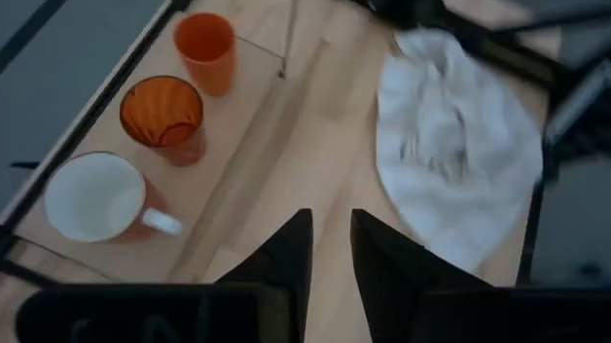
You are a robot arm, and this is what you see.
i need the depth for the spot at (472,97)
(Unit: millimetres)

534 mm

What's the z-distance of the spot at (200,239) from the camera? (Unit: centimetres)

46.6 cm

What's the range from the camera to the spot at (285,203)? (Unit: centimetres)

49.9 cm

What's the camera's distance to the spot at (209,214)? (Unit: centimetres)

47.8 cm

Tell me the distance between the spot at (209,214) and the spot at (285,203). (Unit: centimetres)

11.6 cm

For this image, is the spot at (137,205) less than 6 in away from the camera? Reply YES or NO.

NO

